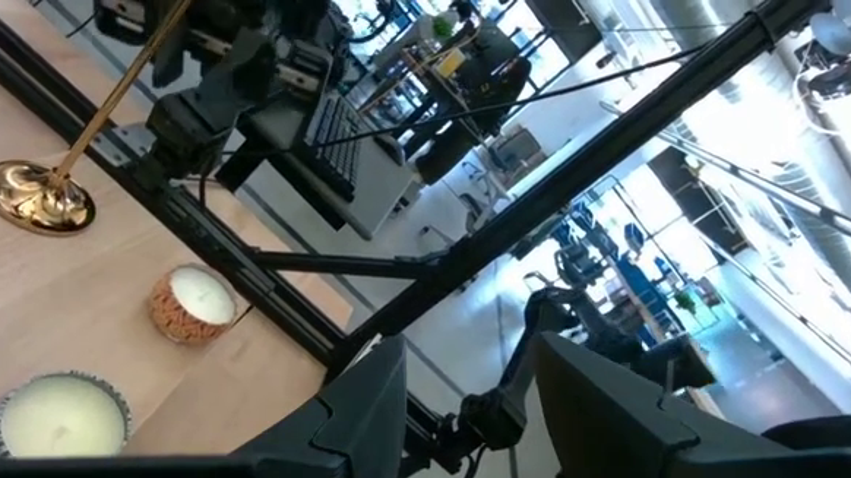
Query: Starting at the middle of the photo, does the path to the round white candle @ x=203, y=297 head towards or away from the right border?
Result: away from
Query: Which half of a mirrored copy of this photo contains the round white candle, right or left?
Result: right
